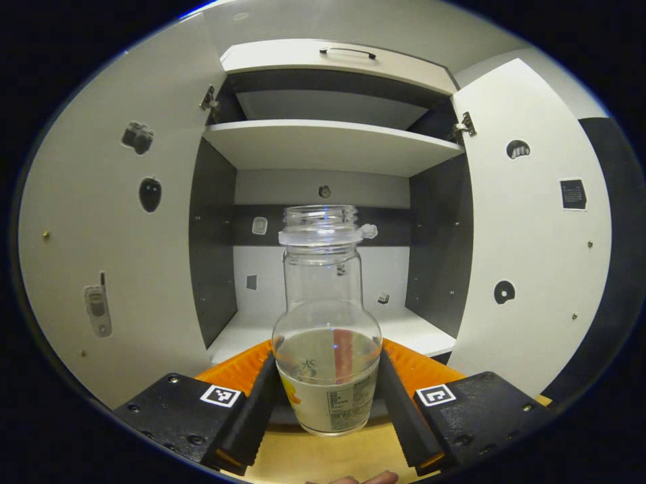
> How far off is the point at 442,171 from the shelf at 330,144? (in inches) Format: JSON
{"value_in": 10.9}
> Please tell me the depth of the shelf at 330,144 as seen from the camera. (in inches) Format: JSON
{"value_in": 15.7}
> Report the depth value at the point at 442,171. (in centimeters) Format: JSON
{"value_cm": 43.5}
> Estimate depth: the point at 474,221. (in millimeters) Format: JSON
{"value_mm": 329}
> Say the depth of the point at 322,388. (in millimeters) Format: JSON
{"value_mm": 89}
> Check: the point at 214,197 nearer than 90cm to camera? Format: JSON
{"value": true}
